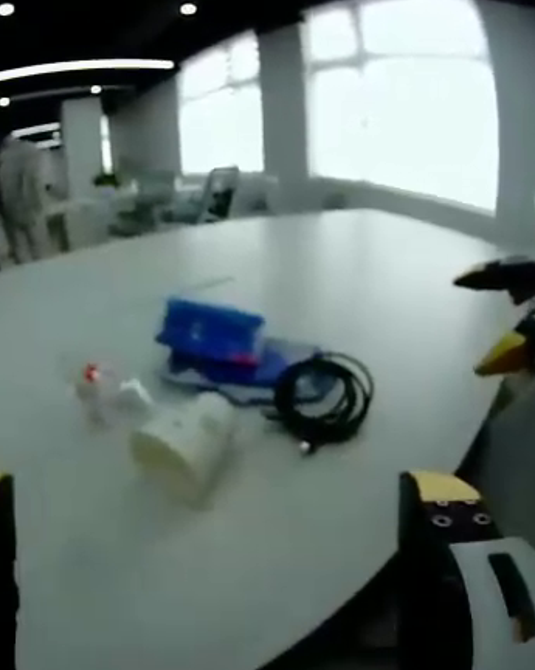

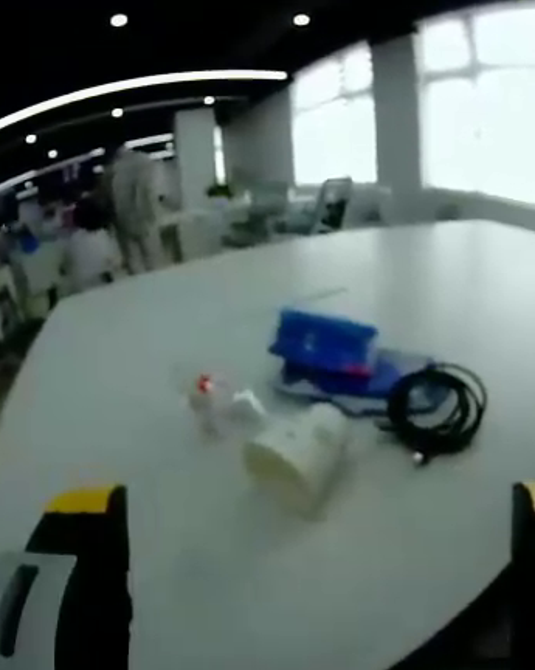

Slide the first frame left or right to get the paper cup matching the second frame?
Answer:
right
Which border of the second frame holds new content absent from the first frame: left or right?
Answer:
left
